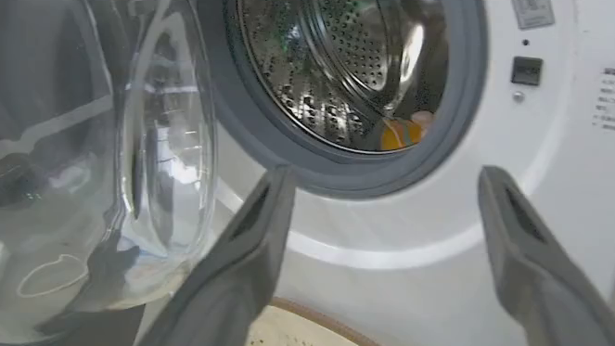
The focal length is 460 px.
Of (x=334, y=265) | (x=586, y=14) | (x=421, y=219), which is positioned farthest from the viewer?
(x=334, y=265)

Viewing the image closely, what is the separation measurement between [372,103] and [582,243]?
55.5 cm

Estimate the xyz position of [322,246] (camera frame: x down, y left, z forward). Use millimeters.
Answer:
(87, -18, 549)

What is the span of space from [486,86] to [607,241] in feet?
0.53

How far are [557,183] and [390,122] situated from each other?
1.181 feet

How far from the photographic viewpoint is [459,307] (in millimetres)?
459

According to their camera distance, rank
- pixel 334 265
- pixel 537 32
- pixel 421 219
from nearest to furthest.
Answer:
pixel 537 32 < pixel 421 219 < pixel 334 265

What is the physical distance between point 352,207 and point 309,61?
1.375ft

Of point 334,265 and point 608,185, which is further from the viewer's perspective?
point 334,265

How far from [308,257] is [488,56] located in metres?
0.32

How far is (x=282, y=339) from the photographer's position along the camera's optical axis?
62.4 centimetres

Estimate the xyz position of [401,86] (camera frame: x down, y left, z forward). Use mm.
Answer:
(-159, -171, 818)

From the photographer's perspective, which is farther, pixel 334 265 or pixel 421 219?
pixel 334 265

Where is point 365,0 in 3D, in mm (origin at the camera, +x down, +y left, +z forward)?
(-303, -101, 778)

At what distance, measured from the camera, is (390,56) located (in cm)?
80.3

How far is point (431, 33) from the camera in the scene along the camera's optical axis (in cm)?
73.7

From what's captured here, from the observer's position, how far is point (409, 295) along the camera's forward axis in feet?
1.61

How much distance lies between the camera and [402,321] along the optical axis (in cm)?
51.6

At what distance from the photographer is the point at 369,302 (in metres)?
0.53

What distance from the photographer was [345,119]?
83.5 cm

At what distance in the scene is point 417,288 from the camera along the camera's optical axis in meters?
0.48

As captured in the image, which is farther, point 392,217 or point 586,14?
point 392,217

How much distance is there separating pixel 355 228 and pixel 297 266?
0.11 m
